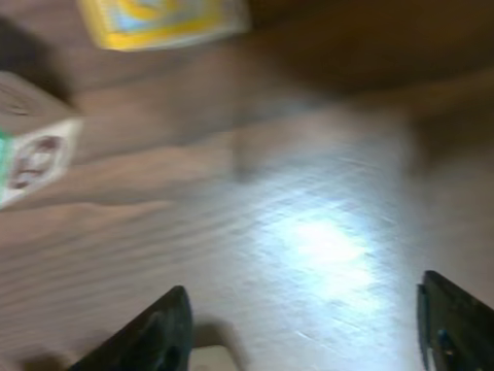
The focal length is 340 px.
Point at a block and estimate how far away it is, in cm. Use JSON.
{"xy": [25, 127], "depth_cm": 10.3}
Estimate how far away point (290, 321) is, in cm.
15.4
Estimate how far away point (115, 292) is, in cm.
15.6
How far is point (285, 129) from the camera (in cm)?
11.8
